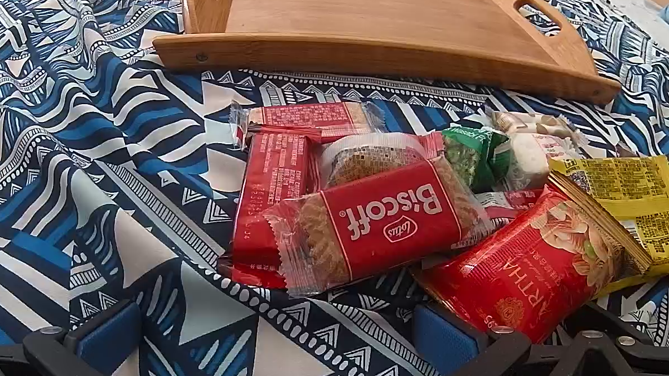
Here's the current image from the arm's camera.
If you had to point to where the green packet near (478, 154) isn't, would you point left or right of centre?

left

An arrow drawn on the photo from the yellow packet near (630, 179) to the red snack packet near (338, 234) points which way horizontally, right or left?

left

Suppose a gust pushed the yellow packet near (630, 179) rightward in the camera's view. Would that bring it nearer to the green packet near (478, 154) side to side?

no

